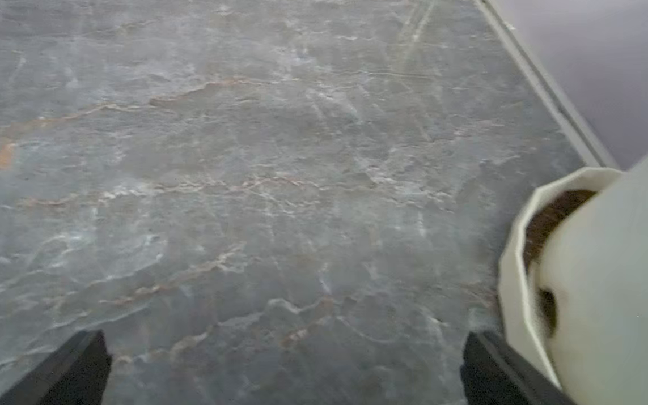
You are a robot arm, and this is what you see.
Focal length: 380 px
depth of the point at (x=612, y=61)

12 inches

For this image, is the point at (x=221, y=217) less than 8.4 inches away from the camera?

yes

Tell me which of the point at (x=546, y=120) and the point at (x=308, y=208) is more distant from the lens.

the point at (x=546, y=120)

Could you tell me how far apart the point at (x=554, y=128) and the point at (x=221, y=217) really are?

9 inches

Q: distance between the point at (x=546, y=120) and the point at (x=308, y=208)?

7 inches

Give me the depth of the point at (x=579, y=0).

13 inches

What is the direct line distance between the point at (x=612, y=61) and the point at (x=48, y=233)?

15 inches

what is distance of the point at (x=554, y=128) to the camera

10 inches

